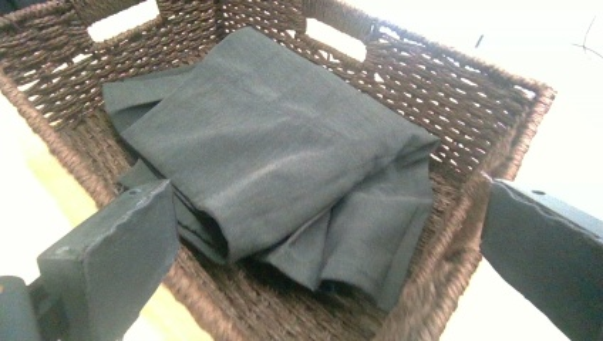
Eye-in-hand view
**Hey, which is nearer the camera, point (80,326) or the basket seen at (457,93)?
A: the basket seen at (457,93) B: point (80,326)**
B: point (80,326)

**So how far away from us is point (528,124) in this picture?
A: 36 centimeters B: 66 centimeters C: 20 centimeters**
C: 20 centimeters

**Find the depth of point (505,310).
A: 25 centimeters B: 48 centimeters C: 186 centimeters D: 95 centimeters**
A: 25 centimeters

**Which object has the greater depth, point (347,178) or point (502,37)?
A: point (347,178) B: point (502,37)**
B: point (502,37)

**Q: distance between point (502,37) and point (80,326)?
A: 89 centimeters B: 430 centimeters C: 196 centimeters D: 943 centimeters**
C: 196 centimeters

**How far into the scene is point (74,100), counting from the camera?
A: 105 centimeters B: 190 centimeters C: 32 centimeters D: 58 centimeters**
C: 32 centimeters

**Tell me the distance between the camera and point (488,16).
A: 155 centimeters B: 256 centimeters**
A: 155 centimeters

**Distance from point (528,124) to the basket seen at (457,93)?
A: 11 centimeters B: 16 centimeters C: 8 centimeters D: 5 centimeters**
C: 8 centimeters

